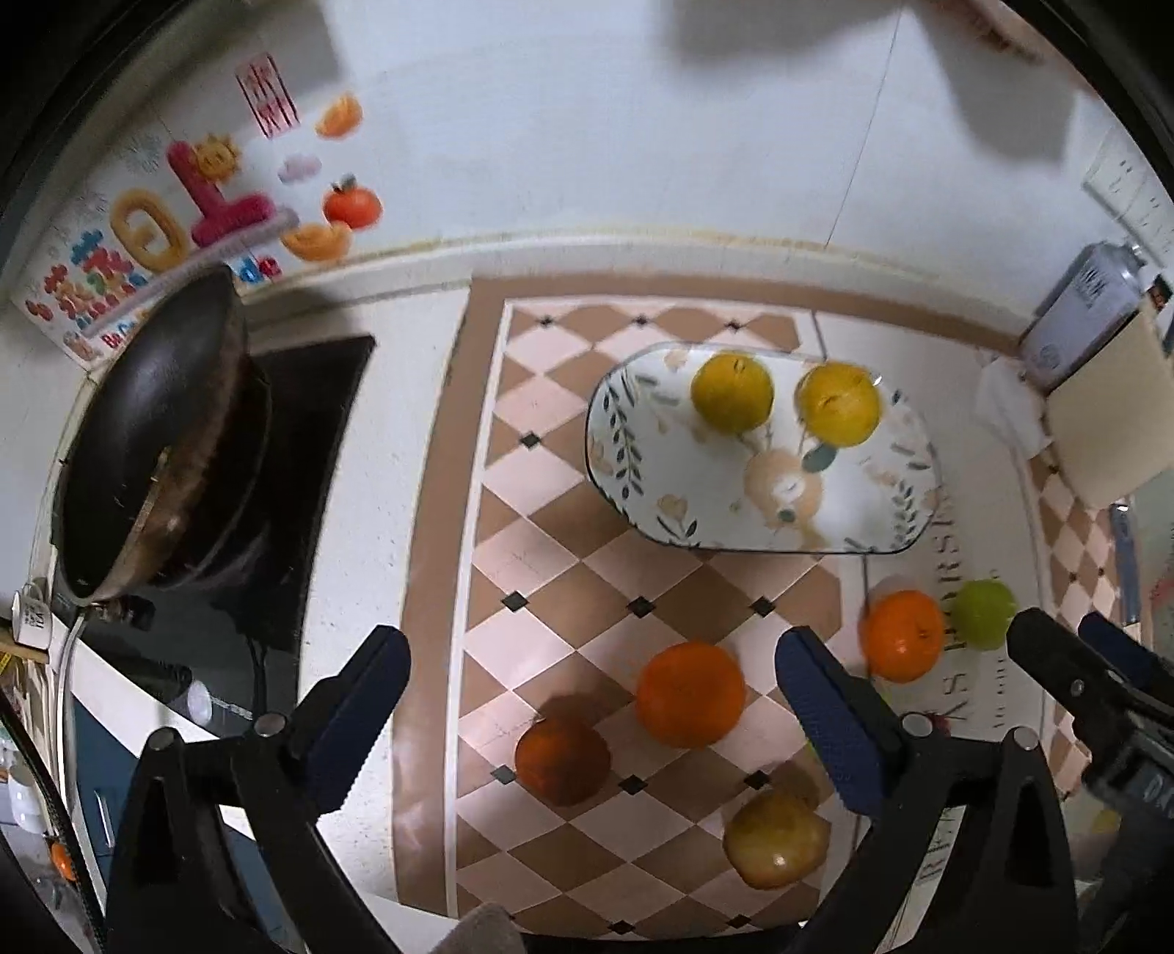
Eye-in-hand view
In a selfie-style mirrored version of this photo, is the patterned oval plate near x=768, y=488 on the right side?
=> no
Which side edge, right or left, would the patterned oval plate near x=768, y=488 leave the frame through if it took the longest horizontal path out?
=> left
